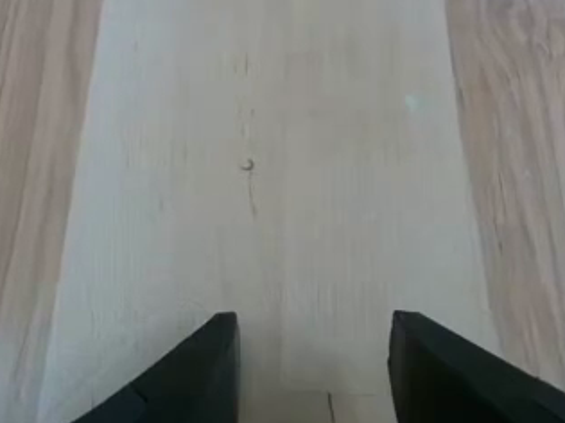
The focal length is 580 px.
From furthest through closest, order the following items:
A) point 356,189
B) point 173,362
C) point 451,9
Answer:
point 451,9 > point 356,189 > point 173,362

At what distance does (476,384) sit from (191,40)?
4.23 inches

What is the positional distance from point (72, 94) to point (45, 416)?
0.232 feet

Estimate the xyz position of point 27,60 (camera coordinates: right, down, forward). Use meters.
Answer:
(-0.059, -0.035, 0.133)

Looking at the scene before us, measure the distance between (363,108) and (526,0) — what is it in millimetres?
66

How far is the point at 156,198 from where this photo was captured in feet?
0.421

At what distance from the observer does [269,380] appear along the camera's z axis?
11.9 centimetres

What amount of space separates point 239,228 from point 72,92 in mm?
50

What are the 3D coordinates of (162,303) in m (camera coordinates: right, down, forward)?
(-0.025, 0.019, 0.120)

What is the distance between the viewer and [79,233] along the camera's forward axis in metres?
0.122

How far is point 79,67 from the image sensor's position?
13.6cm

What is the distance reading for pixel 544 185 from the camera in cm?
14.9

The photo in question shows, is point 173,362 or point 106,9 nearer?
point 173,362

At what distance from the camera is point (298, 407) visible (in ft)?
0.386

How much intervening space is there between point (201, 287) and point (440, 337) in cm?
5.3

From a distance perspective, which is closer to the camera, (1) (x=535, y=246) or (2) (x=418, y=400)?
(2) (x=418, y=400)

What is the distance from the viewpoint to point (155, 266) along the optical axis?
4.82 inches

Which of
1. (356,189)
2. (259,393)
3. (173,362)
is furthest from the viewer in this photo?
(356,189)

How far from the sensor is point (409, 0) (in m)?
0.164

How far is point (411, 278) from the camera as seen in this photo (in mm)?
133

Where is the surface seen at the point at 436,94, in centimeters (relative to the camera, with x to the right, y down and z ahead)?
(4.0, -3.0, 15.4)

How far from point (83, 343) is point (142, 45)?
0.237 feet

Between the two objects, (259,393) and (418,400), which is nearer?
(418,400)
